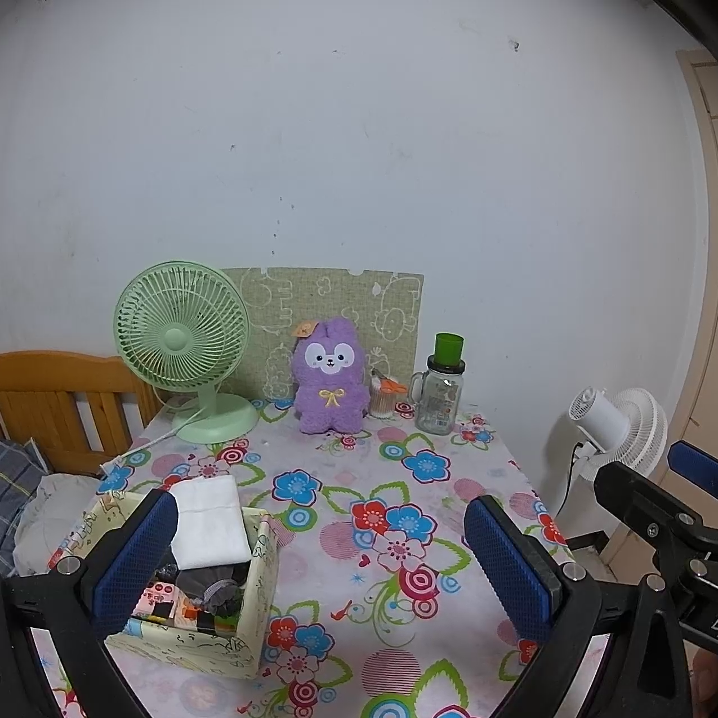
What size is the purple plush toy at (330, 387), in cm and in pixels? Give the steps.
Real span: about 21.2 cm
Edges: (325, 323), (334, 429)
Span in the image = sqrt((334 - 325)^2 + (429 - 323)^2) = 106 px
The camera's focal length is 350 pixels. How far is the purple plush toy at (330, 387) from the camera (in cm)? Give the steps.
Distance = focal length * real span / span in the image = 350 * 21.2 / 106 = 70.0 cm
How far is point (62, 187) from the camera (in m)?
0.55
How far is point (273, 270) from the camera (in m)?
0.67
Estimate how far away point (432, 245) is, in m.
0.64
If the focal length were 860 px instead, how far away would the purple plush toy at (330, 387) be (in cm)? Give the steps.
Distance = focal length * real span / span in the image = 860 * 21.2 / 106 = 172.0 cm
